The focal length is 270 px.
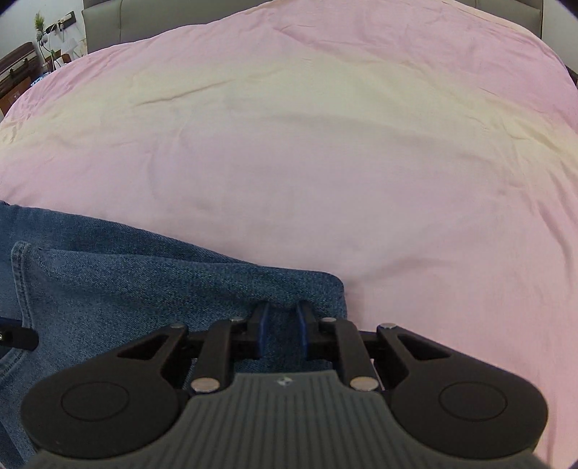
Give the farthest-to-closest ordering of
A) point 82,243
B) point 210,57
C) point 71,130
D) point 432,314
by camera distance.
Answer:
point 210,57 → point 71,130 → point 82,243 → point 432,314

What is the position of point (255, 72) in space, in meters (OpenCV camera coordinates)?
(-0.037, -0.207, 0.282)

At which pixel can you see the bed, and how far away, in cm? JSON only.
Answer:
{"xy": [289, 143], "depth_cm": 20.4}

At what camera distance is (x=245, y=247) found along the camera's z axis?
158mm

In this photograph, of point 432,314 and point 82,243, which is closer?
point 432,314

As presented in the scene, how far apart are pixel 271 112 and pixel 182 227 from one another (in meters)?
0.137

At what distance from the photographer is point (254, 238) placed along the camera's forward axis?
0.527ft

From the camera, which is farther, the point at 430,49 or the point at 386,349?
the point at 430,49

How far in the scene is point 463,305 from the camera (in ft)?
0.420

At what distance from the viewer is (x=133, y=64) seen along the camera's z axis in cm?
38.5

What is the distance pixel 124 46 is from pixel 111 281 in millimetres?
762

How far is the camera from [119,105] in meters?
0.286

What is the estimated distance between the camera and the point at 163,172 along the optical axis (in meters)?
0.200

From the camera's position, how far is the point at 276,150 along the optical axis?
20.0 cm

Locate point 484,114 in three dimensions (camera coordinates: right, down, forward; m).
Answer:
(0.238, -0.151, 0.228)

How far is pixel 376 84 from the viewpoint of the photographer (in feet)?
0.830

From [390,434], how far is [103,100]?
0.486 meters

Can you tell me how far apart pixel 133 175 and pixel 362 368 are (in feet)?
0.744
